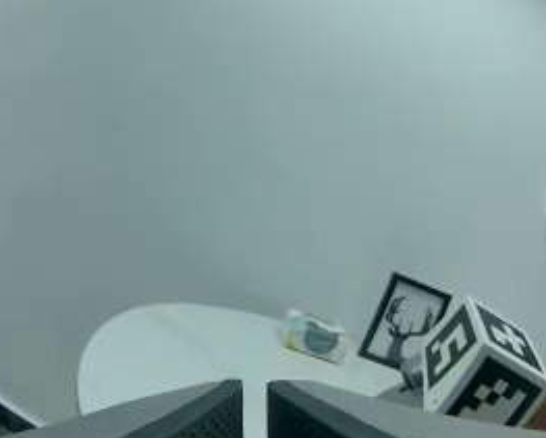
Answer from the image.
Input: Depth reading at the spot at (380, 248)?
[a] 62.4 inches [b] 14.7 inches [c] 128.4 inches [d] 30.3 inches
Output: [d]
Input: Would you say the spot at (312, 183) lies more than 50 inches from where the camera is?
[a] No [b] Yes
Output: [a]
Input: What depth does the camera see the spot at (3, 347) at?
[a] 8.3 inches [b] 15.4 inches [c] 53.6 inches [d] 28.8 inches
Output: [d]
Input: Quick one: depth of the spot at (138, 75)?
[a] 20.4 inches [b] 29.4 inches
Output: [b]
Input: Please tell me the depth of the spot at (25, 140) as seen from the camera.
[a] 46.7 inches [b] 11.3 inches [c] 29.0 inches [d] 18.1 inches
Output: [c]
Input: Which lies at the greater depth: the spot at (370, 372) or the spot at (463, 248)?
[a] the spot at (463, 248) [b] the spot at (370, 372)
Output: [a]
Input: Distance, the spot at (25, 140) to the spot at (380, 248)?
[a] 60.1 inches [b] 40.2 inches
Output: [b]
